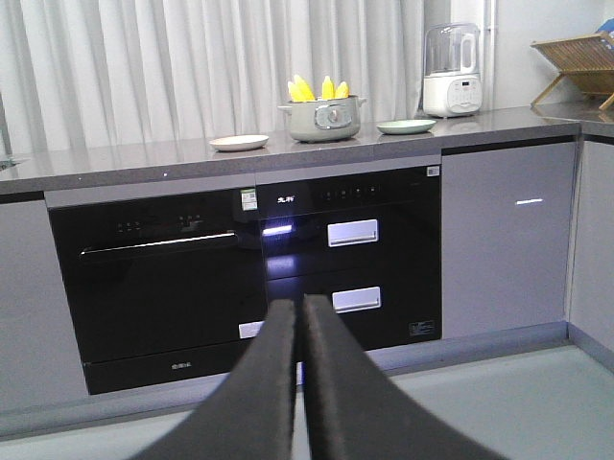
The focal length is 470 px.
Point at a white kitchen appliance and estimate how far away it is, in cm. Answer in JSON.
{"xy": [452, 71], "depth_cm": 190.9}
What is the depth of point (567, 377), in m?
1.569
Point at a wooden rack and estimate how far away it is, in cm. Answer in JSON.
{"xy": [574, 62], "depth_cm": 193.7}
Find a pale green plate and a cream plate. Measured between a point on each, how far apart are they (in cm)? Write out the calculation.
Pale green plate: at (406, 126), depth ≈ 152.9 cm
Cream plate: at (239, 142), depth ≈ 161.1 cm
Difference in the image plane ≈ 54.7 cm
Depth difference = 161.1 - 152.9 = 8.2 cm
Straight-line distance = sqrt(difference in the image plane^2 + depth difference^2) = sqrt(54.7^2 + 8.2^2) = 55.3 cm
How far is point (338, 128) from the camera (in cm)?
149.0
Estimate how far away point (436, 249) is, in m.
1.568
